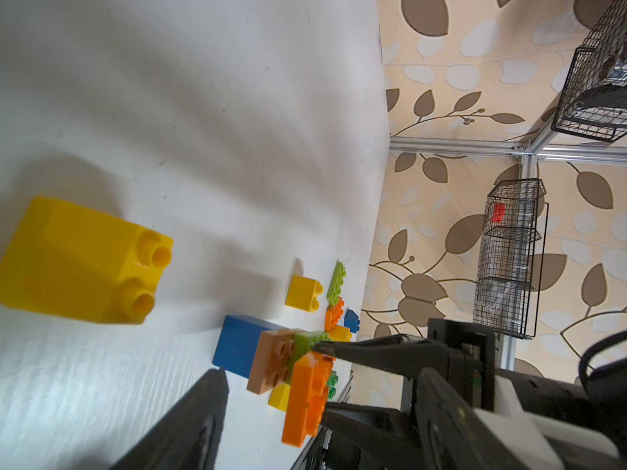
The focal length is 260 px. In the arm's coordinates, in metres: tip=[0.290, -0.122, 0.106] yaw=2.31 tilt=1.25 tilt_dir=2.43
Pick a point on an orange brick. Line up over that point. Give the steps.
Orange brick: at (308, 394)
Spot straight below the gripper: (135, 326)
Gap right in the picture ≈ 0.023 m
Gap up in the picture ≈ -0.036 m
Picture right, in the arm's axes = (cos(yaw), sin(yaw)) = (cos(2.31), sin(2.31)) = (-0.674, 0.739)
Picture up, in the arm's axes = (-sin(yaw), cos(yaw)) = (-0.739, -0.674)
Move = gap right × picture right + gap up × picture up = 0.023 × (-0.674, 0.739) + (-0.036) × (-0.739, -0.674) = (0.011, 0.041) m
Target = tip + move = (0.290, -0.122) + (0.011, 0.041) = (0.301, -0.081) m
Length of the move = √(0.011² + 0.041²) = 0.042 m
Lined up before moving (within 0.02 m)? 0.042 ≥ 0.02, so no
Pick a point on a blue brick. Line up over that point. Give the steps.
Blue brick: at (233, 356)
Spot straight below the gripper: (135, 326)
Gap right in the picture ≈ 0.046 m
Gap up in the picture ≈ -0.054 m
Picture right, in the arm's axes = (cos(yaw), sin(yaw)) = (cos(2.31), sin(2.31)) = (-0.674, 0.739)
Picture up, in the arm's axes = (-sin(yaw), cos(yaw)) = (-0.739, -0.674)
Move = gap right × picture right + gap up × picture up = 0.046 × (-0.674, 0.739) + (-0.054) × (-0.739, -0.674) = (0.009, 0.070) m
Target = tip + move = (0.290, -0.122) + (0.009, 0.070) = (0.299, -0.052) m
Length of the move = √(0.009² + 0.070²) = 0.071 m
Lined up before moving (within 0.02 m)? 0.071 ≥ 0.02, so no
